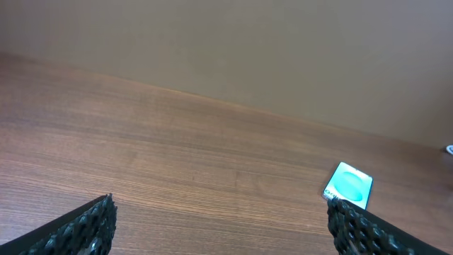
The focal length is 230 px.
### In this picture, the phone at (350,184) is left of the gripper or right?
right

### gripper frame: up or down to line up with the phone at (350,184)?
down

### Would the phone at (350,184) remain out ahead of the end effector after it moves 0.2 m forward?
yep

